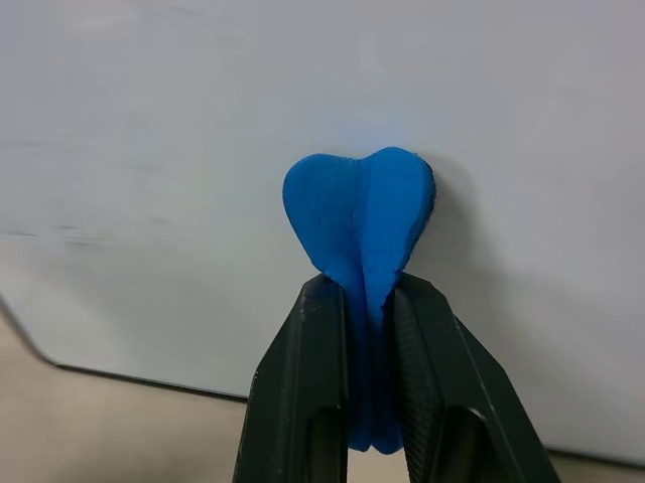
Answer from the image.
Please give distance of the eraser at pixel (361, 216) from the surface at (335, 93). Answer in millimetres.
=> about 32 mm
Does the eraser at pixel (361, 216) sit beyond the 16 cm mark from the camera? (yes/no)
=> no
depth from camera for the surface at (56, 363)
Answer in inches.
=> about 7.5 in
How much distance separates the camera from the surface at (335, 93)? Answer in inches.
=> about 3.8 in
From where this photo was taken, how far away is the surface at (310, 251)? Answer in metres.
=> about 0.088 m
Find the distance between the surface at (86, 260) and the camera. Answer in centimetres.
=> about 14.1 cm
